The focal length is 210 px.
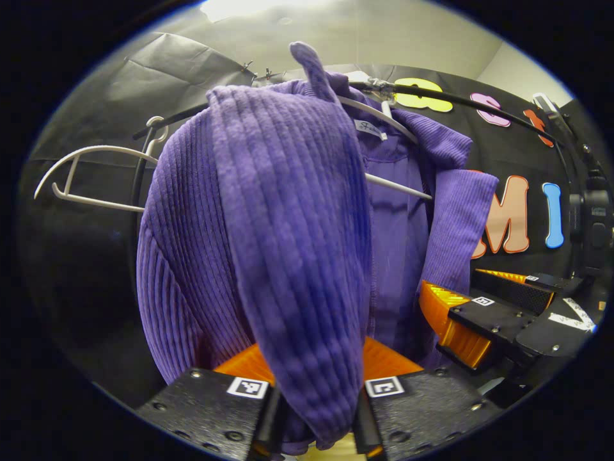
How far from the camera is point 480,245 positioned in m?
0.438

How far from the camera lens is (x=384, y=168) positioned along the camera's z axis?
196 millimetres

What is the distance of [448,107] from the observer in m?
0.476

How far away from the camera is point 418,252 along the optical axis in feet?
0.640

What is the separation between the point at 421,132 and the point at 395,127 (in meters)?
0.031

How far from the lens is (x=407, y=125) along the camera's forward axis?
0.191 metres

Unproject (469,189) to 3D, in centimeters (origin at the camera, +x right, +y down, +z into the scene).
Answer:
(15.1, -4.4, 14.3)

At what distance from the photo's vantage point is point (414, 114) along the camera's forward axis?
18.3 cm

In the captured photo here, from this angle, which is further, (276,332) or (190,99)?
(190,99)

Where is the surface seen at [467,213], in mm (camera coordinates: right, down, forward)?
(147, -19, 144)

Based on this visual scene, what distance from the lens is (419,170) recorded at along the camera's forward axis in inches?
8.32

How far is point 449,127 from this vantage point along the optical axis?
1.574 feet

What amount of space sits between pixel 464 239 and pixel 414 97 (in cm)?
72.3

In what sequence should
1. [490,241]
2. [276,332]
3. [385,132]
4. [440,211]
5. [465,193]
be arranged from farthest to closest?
[490,241] > [385,132] > [440,211] > [465,193] > [276,332]

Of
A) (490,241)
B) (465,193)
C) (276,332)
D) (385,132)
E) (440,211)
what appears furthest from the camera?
(490,241)

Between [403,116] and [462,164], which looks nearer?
[462,164]

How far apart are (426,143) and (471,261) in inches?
20.00

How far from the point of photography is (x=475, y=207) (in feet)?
0.454

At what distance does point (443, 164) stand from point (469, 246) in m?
0.103

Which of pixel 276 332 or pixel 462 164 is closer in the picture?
pixel 276 332

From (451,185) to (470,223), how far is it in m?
0.050

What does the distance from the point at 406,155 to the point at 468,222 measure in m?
0.116

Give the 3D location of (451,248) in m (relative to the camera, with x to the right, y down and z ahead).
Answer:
(0.128, 0.018, 0.148)
